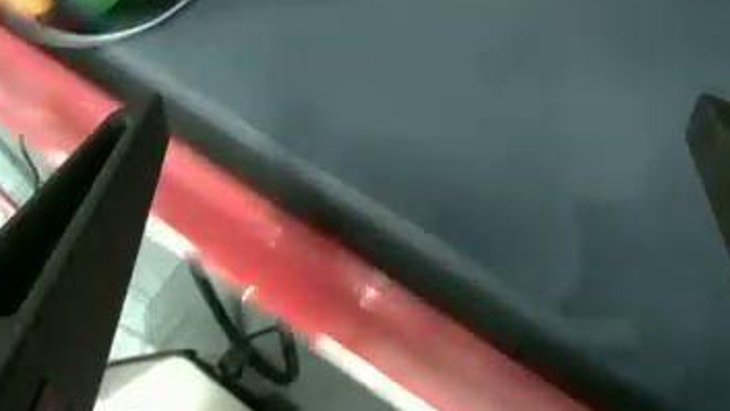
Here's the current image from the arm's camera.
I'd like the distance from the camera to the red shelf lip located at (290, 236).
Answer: About 6.1in
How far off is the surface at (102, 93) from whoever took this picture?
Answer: About 6.7in
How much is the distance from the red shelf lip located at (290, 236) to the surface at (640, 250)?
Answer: About 2.9in
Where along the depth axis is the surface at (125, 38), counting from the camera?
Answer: About 6.6in
